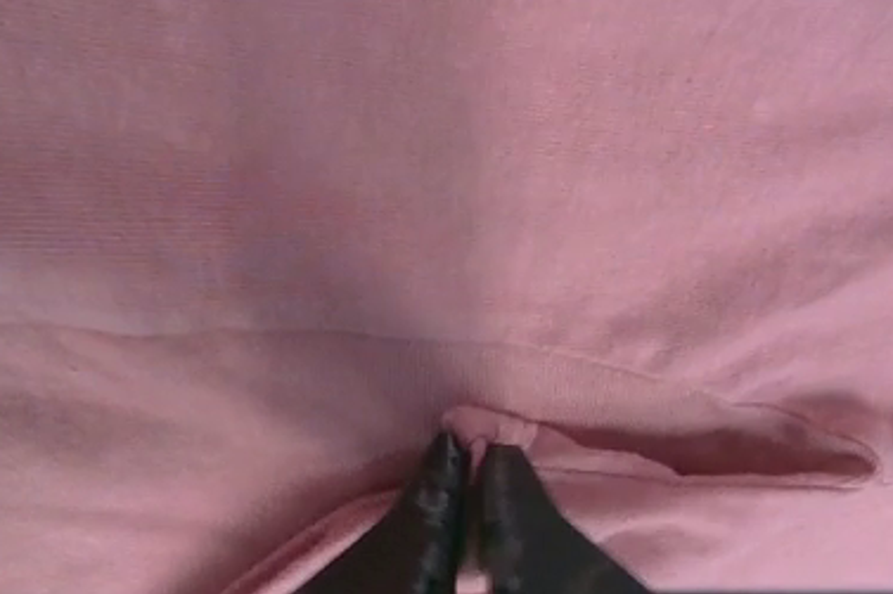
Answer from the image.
State the lateral offset of the fabric near [744, 138] with respect to the gripper tips. I need it in cm. Round it. Just the number. Use signs: + is right. -> 4
What is the projected distance from the fingertips to the fabric near [744, 138] along the approach direction? I need it in cm. Round it. Just the number. -> 3
